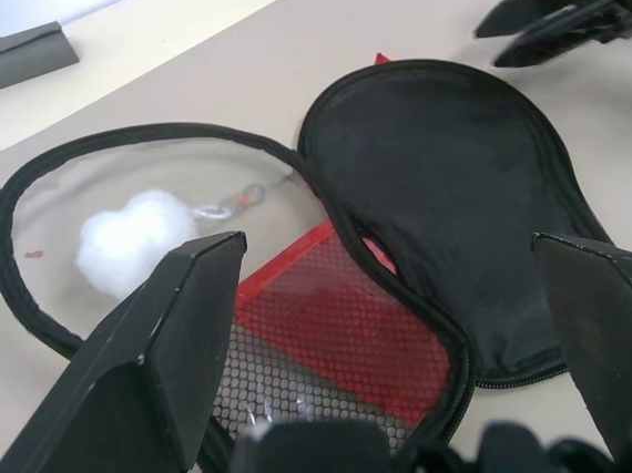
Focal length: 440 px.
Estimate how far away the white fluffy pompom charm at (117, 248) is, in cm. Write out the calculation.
Physical span ≈ 6.2 cm
Edges: (85, 276), (177, 199)
Span in pixels = √((177 - 85)² + (276 - 199)²) = 120 px
Distance from the camera = focal length × physical span / span in pixels = 440 × 6.2 / 120 = 22.7 cm
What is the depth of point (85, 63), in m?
0.467
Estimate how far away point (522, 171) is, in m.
0.280
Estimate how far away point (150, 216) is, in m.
0.235
